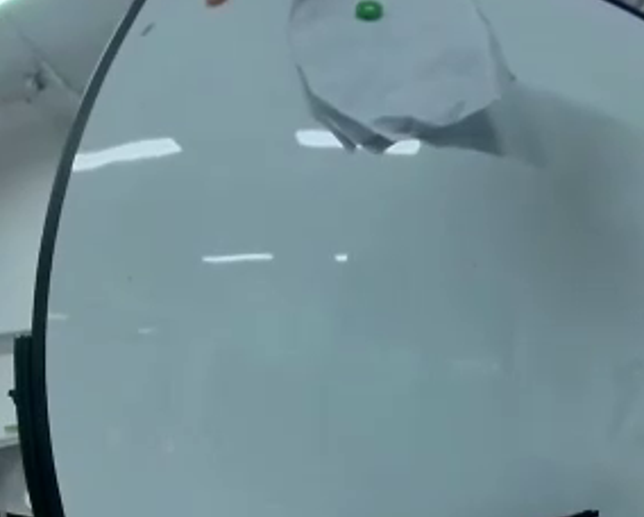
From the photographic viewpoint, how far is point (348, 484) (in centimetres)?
27.0

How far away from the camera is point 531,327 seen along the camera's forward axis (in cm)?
28.7

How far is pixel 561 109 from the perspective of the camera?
0.36 meters

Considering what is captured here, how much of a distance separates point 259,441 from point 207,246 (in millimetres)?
182

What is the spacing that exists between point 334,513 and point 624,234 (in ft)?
1.44

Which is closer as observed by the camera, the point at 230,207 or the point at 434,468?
the point at 434,468

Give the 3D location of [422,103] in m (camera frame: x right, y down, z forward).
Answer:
(0.089, -0.163, 0.358)

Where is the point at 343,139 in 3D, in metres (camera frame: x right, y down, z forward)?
(0.016, -0.118, 0.370)

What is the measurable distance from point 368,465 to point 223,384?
14.9 cm

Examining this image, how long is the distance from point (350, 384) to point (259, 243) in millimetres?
152

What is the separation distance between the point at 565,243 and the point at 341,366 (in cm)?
26.4

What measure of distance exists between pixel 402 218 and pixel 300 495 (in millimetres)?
273

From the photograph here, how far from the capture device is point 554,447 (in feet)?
0.80

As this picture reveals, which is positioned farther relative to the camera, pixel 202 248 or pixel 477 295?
pixel 202 248

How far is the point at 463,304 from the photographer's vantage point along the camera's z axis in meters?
0.30

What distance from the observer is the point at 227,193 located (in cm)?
36.8

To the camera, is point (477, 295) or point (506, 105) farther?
point (506, 105)

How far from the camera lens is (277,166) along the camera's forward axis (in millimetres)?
369

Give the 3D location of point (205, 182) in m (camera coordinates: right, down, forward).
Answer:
(-0.114, -0.075, 0.376)

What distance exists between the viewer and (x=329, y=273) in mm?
330

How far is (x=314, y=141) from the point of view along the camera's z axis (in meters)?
0.37
